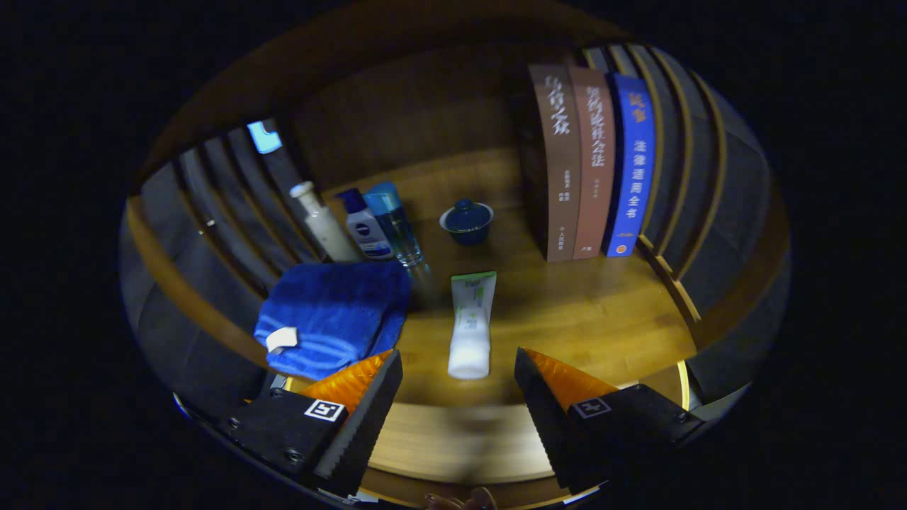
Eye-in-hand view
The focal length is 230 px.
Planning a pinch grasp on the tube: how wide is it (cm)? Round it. Approximately 3 centimeters.
